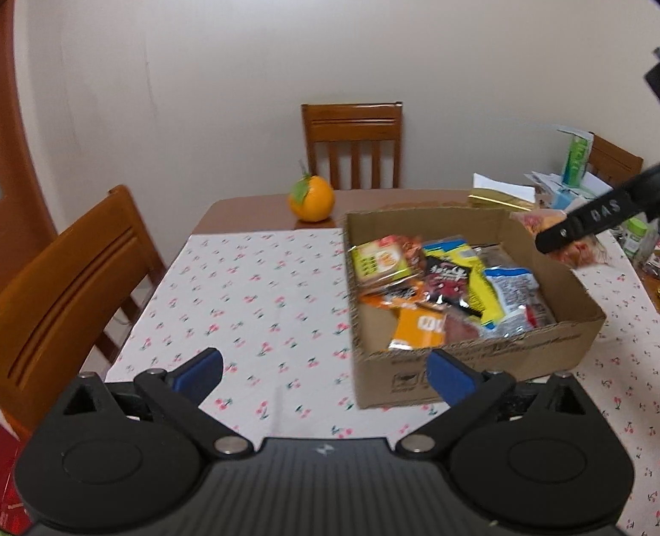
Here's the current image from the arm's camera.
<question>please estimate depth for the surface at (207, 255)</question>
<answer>roughly 47.9 centimetres</answer>
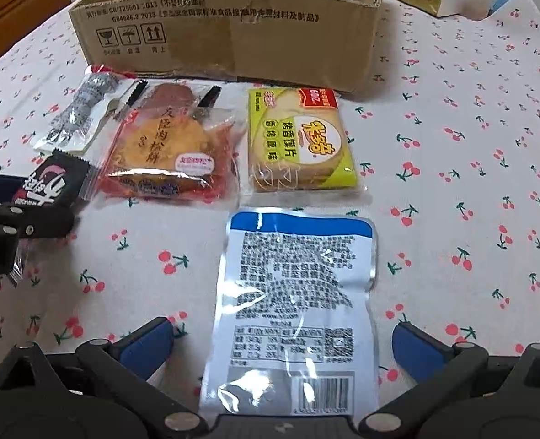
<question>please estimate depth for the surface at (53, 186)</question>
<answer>roughly 17.8 centimetres</answer>
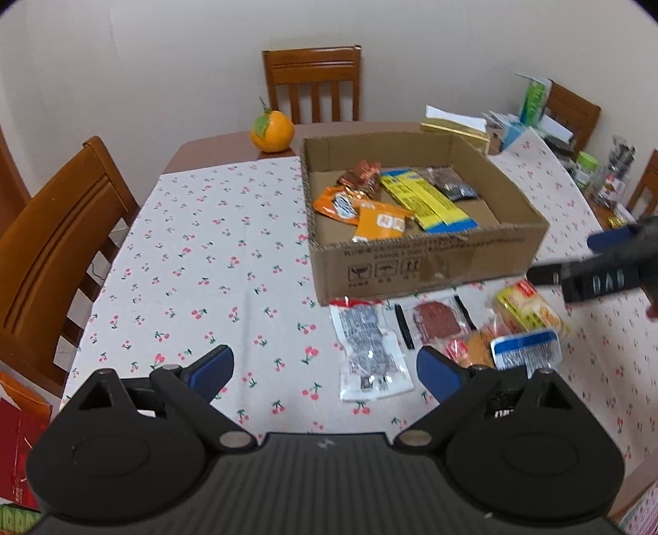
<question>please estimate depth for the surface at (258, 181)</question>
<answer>roughly 45.5 centimetres</answer>
